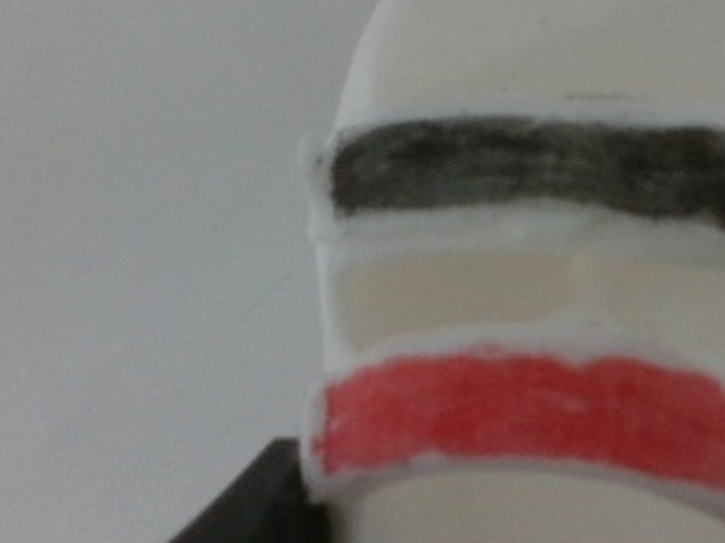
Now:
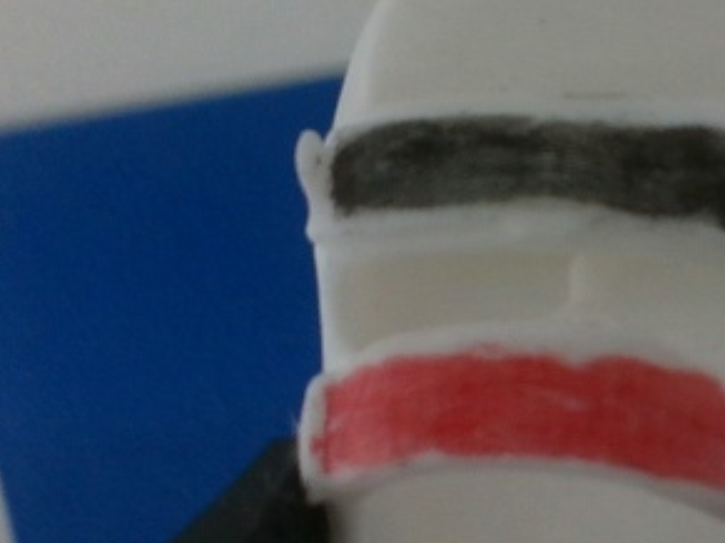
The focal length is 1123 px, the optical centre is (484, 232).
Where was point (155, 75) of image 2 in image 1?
out of view
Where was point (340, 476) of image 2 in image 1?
moved
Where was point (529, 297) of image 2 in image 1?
moved
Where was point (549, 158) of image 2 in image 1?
moved
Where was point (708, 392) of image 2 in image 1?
on the gripper
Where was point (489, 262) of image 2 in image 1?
moved
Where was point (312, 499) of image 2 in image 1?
on the gripper
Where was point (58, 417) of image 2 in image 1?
out of view
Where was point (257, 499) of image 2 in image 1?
on the gripper
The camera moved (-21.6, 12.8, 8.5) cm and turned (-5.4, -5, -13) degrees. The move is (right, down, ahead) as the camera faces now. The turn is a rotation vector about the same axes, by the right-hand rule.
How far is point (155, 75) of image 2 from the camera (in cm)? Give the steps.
Same point in image 1: out of view, so can't triangulate
Depth by eye ≈ 18.2 cm
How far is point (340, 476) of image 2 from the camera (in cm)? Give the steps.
Same point in image 1: it moved, so can't triangulate
Depth by eye ≈ 9.8 cm
